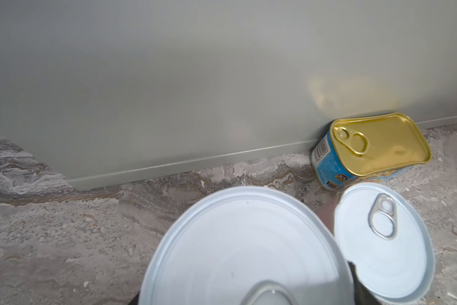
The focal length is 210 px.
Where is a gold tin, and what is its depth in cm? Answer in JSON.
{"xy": [366, 149], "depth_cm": 19.0}
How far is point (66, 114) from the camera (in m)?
0.11
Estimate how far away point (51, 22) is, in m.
0.07
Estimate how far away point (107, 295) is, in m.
0.15
